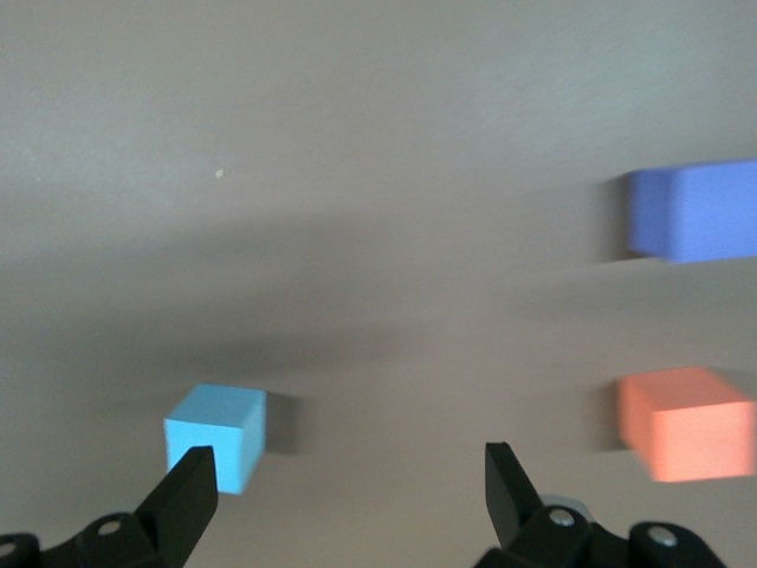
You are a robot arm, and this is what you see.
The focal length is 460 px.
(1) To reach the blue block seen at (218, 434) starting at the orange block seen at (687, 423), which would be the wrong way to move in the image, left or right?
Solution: Right
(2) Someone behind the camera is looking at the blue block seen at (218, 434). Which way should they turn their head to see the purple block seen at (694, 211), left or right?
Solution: Right
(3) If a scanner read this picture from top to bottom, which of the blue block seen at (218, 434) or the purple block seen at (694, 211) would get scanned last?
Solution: The blue block
